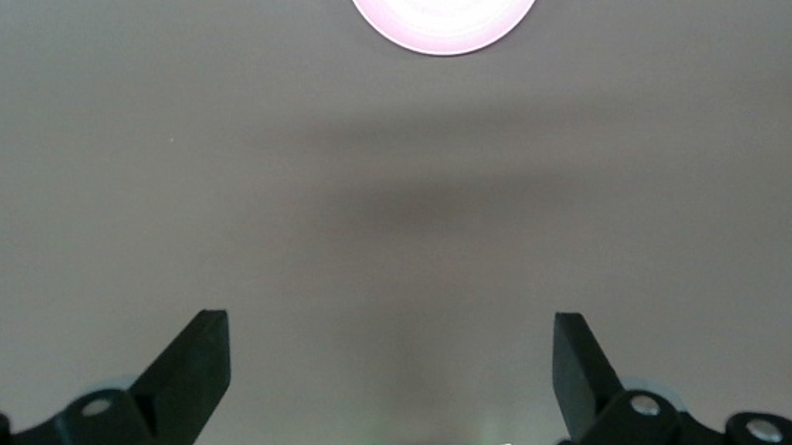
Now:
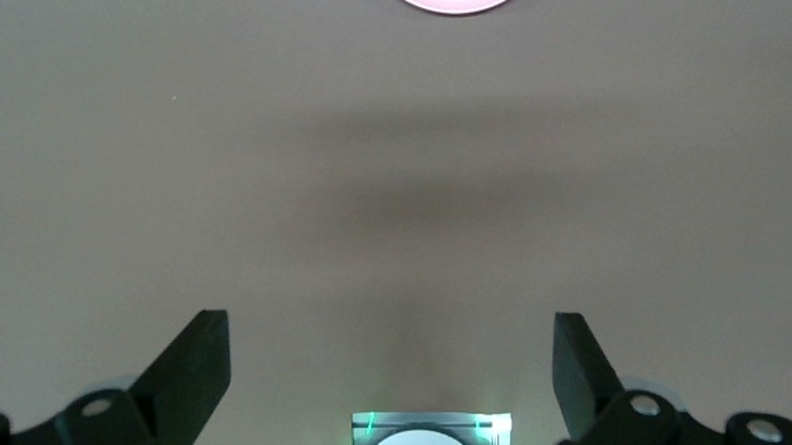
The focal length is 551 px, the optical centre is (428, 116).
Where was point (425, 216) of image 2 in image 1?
[421, 250]
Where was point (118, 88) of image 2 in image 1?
[118, 131]
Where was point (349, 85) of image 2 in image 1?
[343, 125]
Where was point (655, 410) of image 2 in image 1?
on the gripper
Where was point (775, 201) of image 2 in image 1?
[766, 231]
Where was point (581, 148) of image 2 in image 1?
[573, 182]
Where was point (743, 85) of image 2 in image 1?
[730, 118]
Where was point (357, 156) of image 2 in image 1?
[353, 193]
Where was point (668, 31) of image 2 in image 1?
[654, 67]
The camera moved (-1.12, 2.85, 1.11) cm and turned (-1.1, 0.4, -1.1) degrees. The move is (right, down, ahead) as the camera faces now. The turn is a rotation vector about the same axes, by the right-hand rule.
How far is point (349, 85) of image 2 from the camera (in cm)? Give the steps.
In image 1: (343, 125)
Lens distortion: small
With the camera's turn undone = (343, 125) rotated by (1.1, -0.4, 1.1) degrees = (339, 113)
Disparity in y = 113 - 85 = 28 px
Pixels from centre = 113 - 116 = -3 px
Depth = (focal length · move down - pixels from centre · move ahead) / disparity = (551 · 2.85 - (-3) · 1.11) / 28 = (1570.35 - (-3.33)) / 28 = 1573.68 / 28 = 56.2 cm
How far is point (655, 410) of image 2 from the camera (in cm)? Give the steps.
In image 1: it moves with the camera, so can't triangulate
Depth ≈ 10.2 cm
